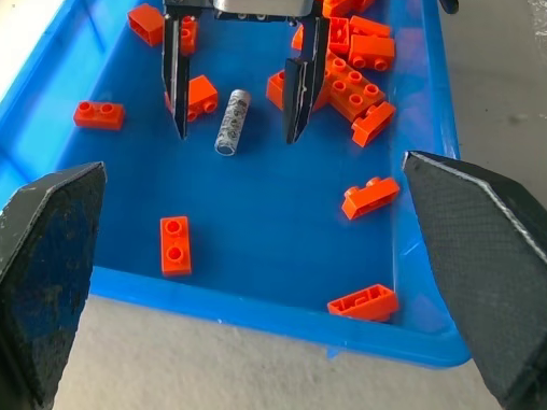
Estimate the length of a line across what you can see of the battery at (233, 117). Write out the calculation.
Actual size ≈ 4.4 cm
Edges: (222, 155), (242, 89)
Size in pixels = √((242 - 222)² + (155 - 89)²) = 69 px
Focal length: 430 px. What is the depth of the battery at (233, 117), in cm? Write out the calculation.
Depth = focal length × actual size / size in pixels = 430 × 4.4 / 69 = 27.4 cm
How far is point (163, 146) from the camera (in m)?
0.262
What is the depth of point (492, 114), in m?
0.277
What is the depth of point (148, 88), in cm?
28.7
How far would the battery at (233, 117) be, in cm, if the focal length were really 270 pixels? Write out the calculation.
Depth = focal length × actual size / size in pixels = 270 × 4.4 / 69 = 17.2 cm
